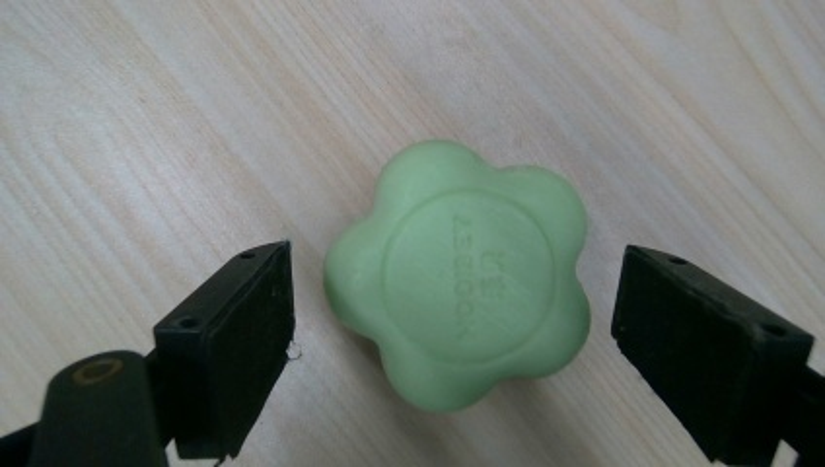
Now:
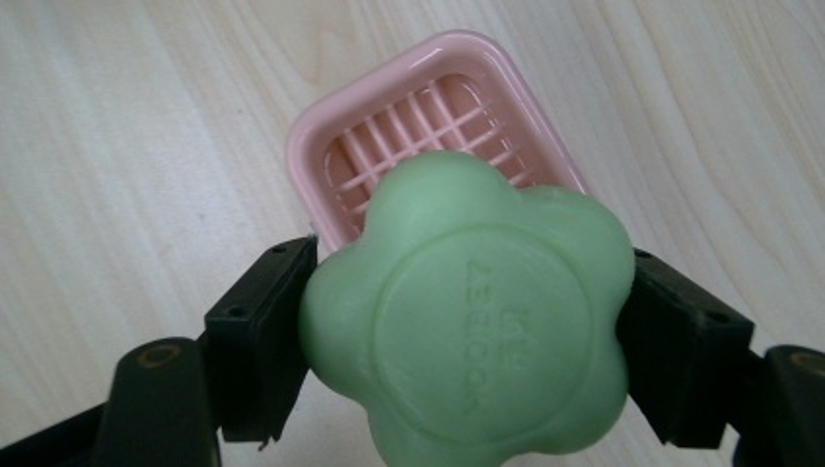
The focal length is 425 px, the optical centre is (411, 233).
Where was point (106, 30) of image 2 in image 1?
out of view
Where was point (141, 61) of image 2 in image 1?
out of view
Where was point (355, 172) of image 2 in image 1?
out of view
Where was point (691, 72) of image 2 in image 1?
out of view
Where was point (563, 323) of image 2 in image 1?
moved
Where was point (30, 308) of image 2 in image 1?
out of view
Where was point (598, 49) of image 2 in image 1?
out of view
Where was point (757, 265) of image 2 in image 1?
out of view
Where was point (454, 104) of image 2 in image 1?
out of view
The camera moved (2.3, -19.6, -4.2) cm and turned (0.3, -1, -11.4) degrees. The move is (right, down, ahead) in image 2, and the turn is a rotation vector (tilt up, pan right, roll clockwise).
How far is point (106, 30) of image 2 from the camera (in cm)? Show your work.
In image 1: out of view, so can't triangulate
Estimated depth ≈ 17.4 cm
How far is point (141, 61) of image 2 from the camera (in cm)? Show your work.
In image 1: out of view, so can't triangulate
Estimated depth ≈ 17.3 cm
